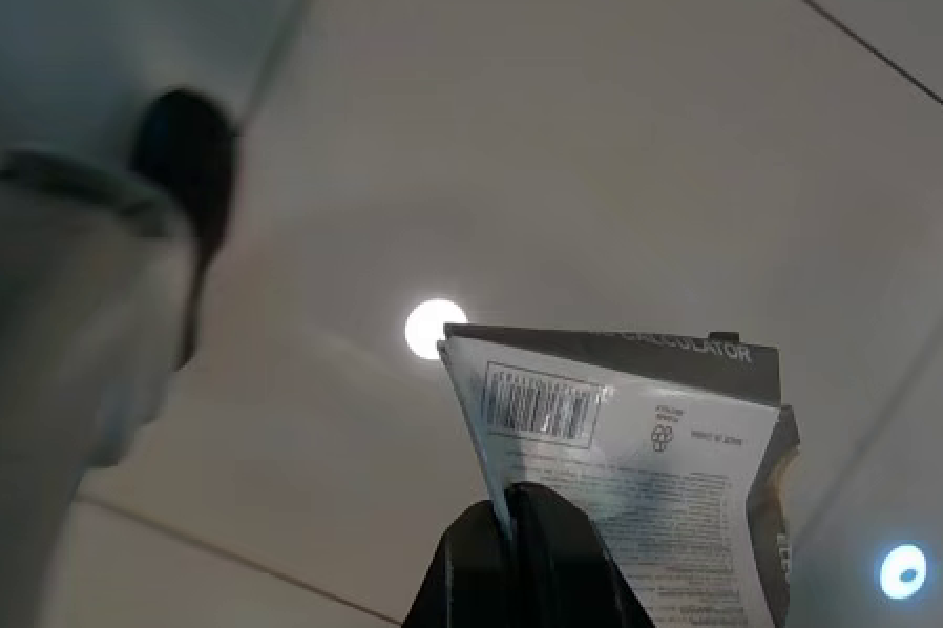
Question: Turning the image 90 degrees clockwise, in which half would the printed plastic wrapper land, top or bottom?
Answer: bottom

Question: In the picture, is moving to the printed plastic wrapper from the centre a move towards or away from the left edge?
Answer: away from

